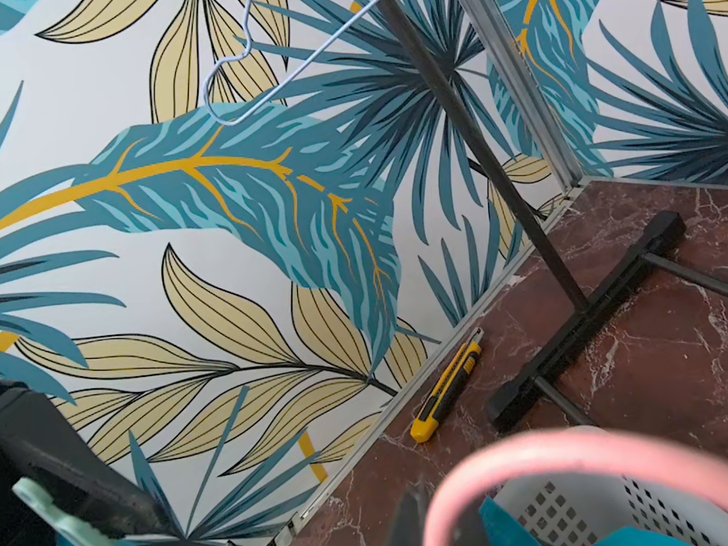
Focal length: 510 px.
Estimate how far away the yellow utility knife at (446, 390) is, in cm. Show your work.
True size ≈ 15.4 cm
Endpoints: (415, 440), (483, 333)
Size in pixels = √((483 - 415)² + (440 - 333)²) = 127 px
Depth = focal length × true size / size in pixels = 510 × 15.4 / 127 = 61.8 cm
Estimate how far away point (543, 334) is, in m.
0.64
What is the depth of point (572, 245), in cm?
73.1
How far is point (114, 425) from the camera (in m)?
0.60
